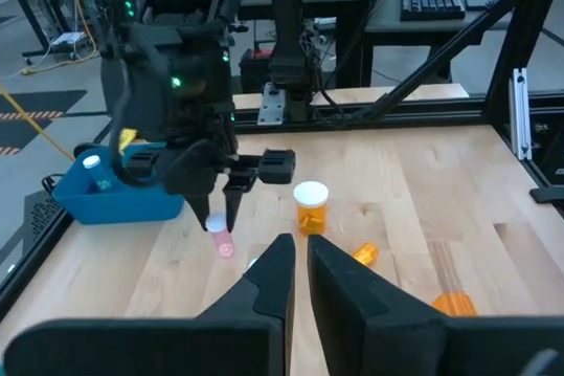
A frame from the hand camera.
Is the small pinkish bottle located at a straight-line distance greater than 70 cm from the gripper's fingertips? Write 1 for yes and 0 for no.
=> 0
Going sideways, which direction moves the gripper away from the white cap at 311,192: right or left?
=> left
